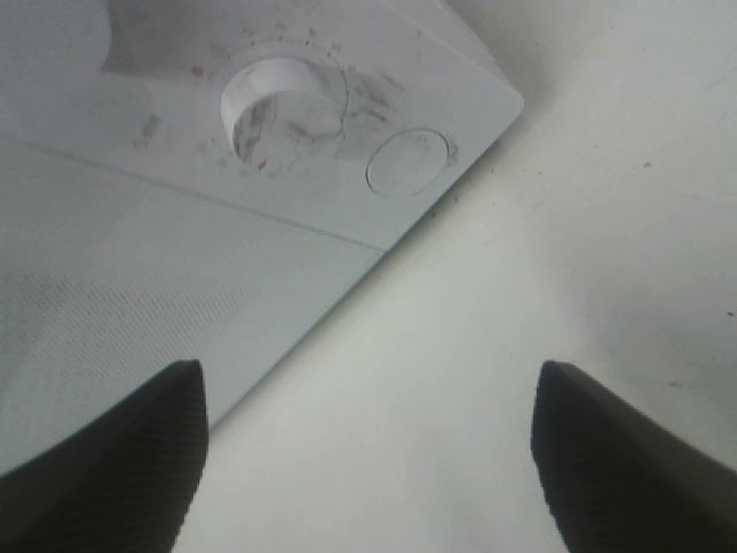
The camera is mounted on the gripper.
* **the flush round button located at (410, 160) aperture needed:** 3.5 centimetres.
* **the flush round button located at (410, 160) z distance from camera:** 23.1 centimetres.
